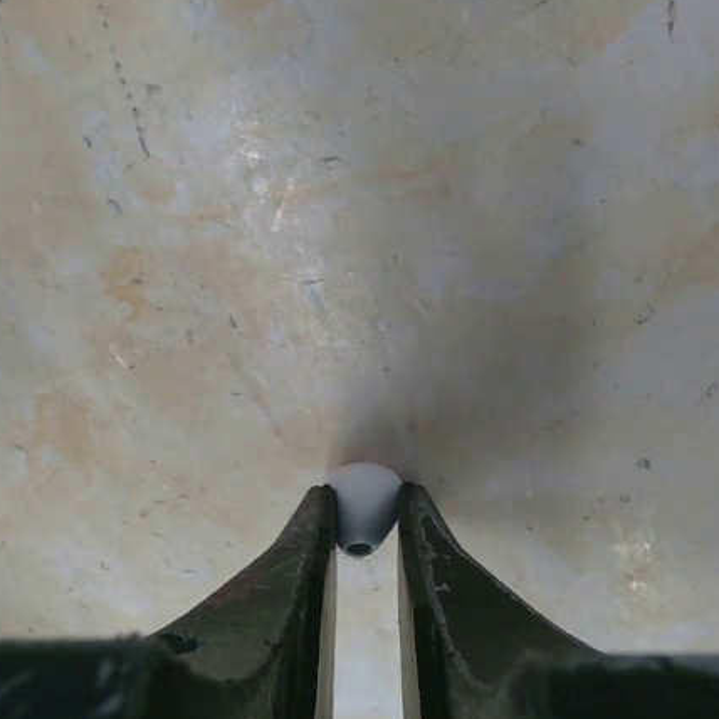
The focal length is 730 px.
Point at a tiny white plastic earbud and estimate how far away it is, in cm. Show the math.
Pixel: (363, 484)
Edges: (363, 462), (375, 548)
Apparent size = √((375 − 363)² + (548 − 462)²) = 87 px
Actual size ≈ 1.8 cm
Depth = focal length × actual size ÷ apparent size = 730 × 1.8 ÷ 87 = 15.1 cm
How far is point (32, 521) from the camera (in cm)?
19.6
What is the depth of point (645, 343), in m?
0.120
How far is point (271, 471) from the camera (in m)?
0.159
